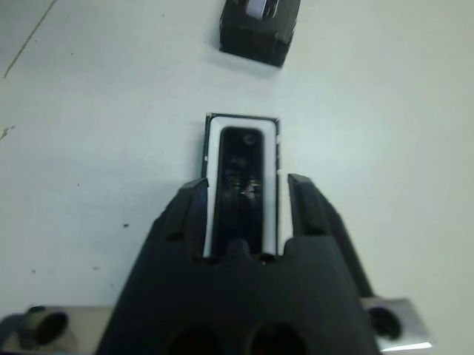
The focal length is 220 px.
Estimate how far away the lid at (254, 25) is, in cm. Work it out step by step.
True size ≈ 5.3 cm
Edges: (221, 17), (293, 35)
Size in the image = √((293 − 221)² + (35 − 17)²) = 74 px
Distance = focal length × true size / size in the image = 220 × 5.3 / 74 = 15.8 cm
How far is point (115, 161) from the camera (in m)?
0.15
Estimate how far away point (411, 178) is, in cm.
17.5
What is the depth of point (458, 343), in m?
0.15
